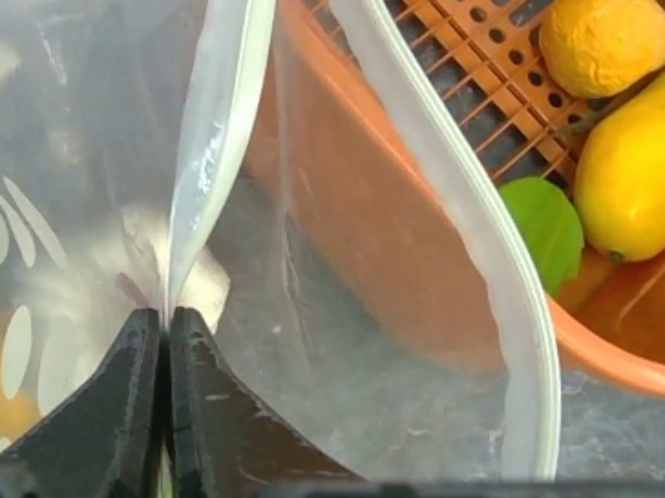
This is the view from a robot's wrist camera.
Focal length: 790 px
> Which is closest to the camera between the spot at pixel <514, 300> and the spot at pixel <627, 289>? Answer in a sentence.
Looking at the spot at pixel <514, 300> and the spot at pixel <627, 289>, the camera sits closer to the spot at pixel <514, 300>.
> How far into the scene is the spot at pixel <289, 287>, counting from the camera? Measure in centimeters. Roughly is fine. Answer in a sentence.
The depth at the spot at pixel <289, 287> is 40 cm.
> Next, the distance between the spot at pixel <514, 300> and the spot at pixel <225, 161>. Measure in centimeters. Roughly is fine. Answer in a sentence.
The vector from the spot at pixel <514, 300> to the spot at pixel <225, 161> has a length of 7 cm.
> The spot at pixel <211, 197> closer than the spot at pixel <318, 332>? Reply YES or NO.
YES
